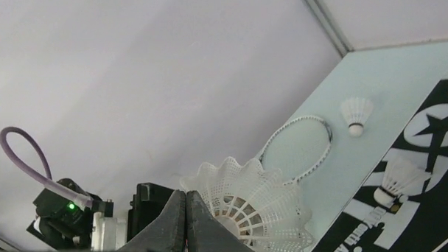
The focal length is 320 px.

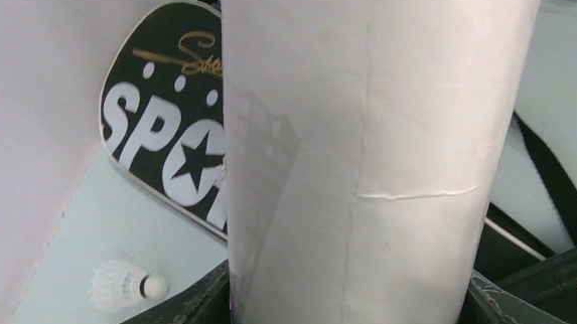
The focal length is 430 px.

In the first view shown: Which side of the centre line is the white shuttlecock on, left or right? right
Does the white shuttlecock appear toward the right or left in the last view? left
